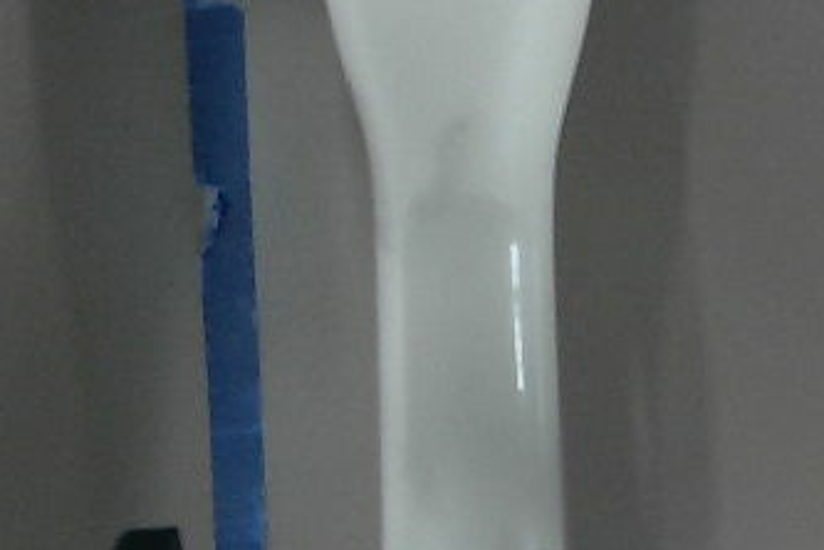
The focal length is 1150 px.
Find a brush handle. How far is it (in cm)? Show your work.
Position in the image: (471, 474)
Edges: (382, 465), (557, 462)
Size in pixels = √((557 - 382)² + (465 - 462)²) = 175 px
Real size ≈ 2.4 cm
Distance = focal length · real size / size in pixels = 1150 · 2.4 / 175 = 15.8 cm
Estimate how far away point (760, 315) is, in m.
0.211
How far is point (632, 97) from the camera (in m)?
0.199
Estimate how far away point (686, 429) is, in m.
0.217
